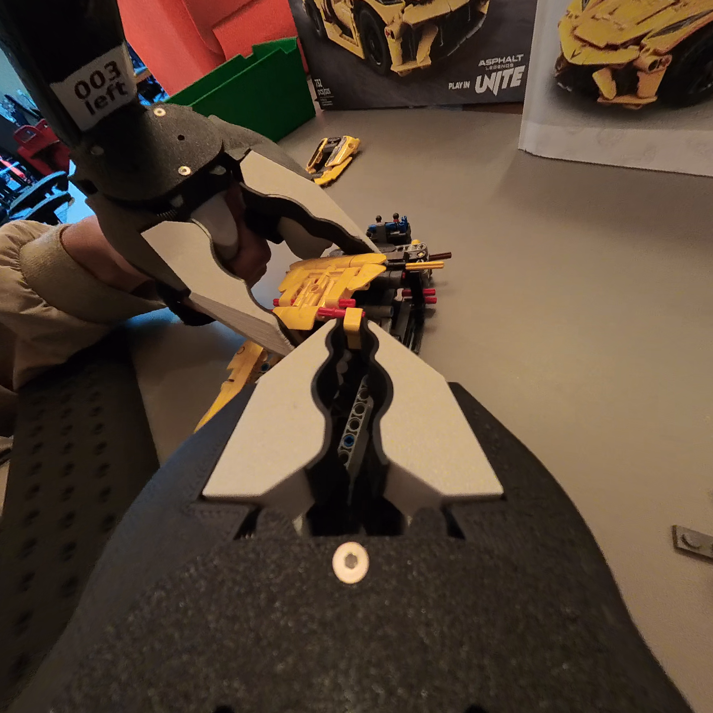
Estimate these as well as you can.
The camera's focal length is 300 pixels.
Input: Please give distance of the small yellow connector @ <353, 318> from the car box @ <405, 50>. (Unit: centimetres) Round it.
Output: Just about 45 cm.
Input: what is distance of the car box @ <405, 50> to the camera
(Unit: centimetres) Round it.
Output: The camera is 38 cm from the car box @ <405, 50>.
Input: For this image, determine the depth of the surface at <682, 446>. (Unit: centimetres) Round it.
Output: It's roughly 13 cm from the lens.
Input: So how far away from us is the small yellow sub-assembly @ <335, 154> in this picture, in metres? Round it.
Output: Roughly 0.39 m.
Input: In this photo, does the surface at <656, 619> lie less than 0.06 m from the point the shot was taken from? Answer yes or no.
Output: no
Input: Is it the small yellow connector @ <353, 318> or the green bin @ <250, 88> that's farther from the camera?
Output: That's the green bin.
